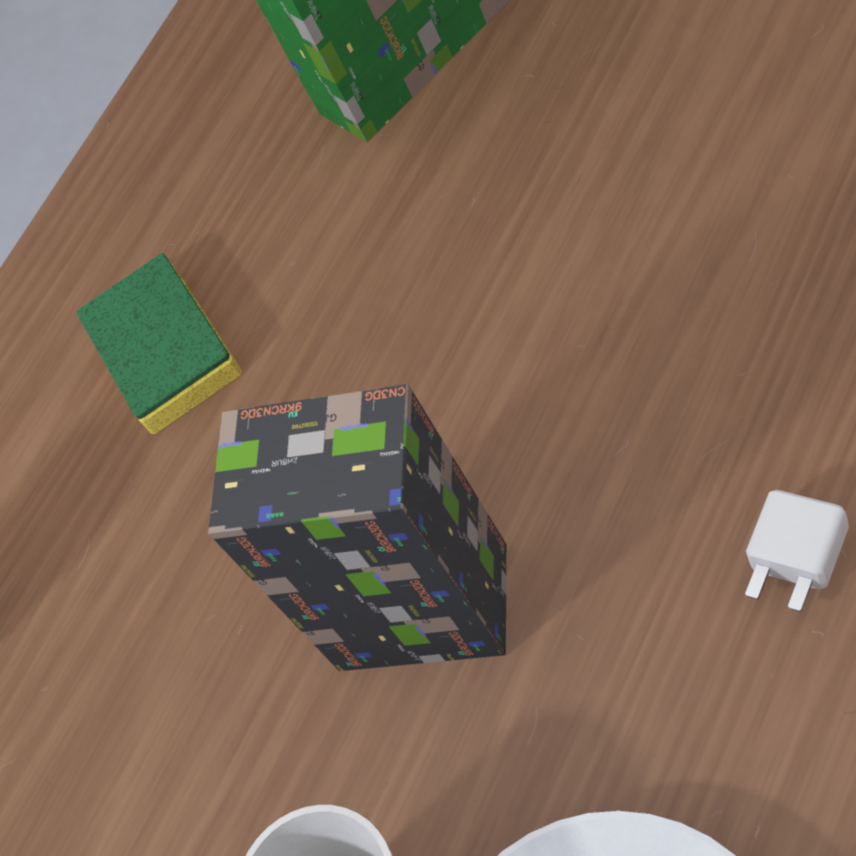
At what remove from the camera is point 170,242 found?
3.448 ft

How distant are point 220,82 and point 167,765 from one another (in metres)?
0.503

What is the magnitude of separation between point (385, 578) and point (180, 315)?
0.305m

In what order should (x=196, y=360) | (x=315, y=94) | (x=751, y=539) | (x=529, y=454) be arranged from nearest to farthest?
(x=751, y=539) → (x=529, y=454) → (x=196, y=360) → (x=315, y=94)

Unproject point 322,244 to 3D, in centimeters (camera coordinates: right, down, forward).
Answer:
(-6.8, -11.7, 100.8)

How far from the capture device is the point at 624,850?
2.408 ft

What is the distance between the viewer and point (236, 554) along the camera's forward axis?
0.728 metres

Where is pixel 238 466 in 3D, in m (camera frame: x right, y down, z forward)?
(-0.087, 0.018, 0.724)

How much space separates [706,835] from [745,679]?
90 millimetres

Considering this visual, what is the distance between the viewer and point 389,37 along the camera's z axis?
1004mm

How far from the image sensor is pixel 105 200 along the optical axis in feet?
3.581

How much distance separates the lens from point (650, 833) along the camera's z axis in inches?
28.69

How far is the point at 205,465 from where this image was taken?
3.106 feet

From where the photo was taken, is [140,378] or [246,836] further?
[140,378]

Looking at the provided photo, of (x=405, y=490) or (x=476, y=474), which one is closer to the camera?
(x=405, y=490)

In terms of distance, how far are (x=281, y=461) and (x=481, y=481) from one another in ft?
0.621

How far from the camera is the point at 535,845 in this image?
2.433 ft
